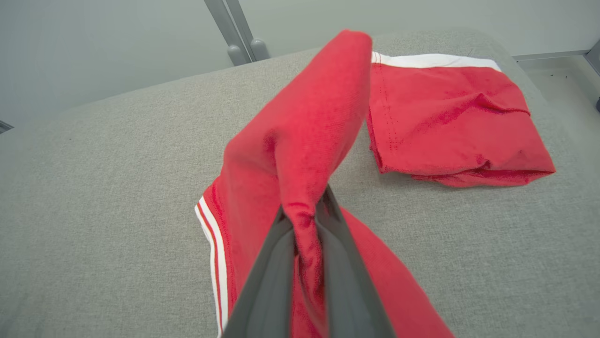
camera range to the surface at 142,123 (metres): 0.350
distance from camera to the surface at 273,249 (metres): 0.069
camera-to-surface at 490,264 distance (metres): 0.191
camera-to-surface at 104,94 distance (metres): 0.736
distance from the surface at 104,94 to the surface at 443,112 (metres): 0.950
